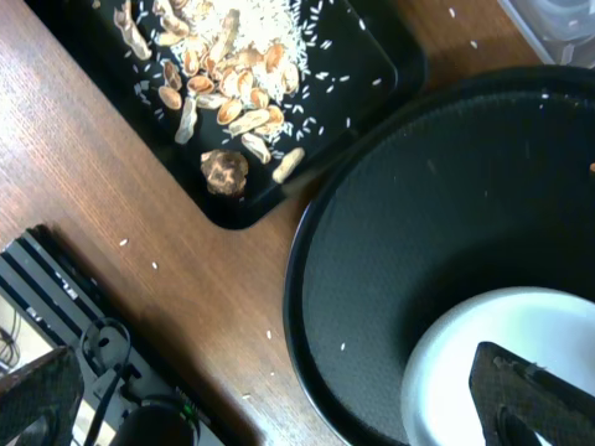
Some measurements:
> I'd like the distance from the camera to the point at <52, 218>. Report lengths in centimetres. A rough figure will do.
Roughly 33 cm.
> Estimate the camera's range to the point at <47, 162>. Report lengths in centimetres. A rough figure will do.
Estimated at 32 cm.
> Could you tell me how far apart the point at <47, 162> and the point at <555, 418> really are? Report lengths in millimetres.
Close to 366 mm.
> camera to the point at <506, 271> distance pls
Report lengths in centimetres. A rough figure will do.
34 cm from the camera.
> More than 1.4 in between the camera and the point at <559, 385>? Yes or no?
Yes.
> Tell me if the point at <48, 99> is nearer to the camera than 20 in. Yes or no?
Yes.
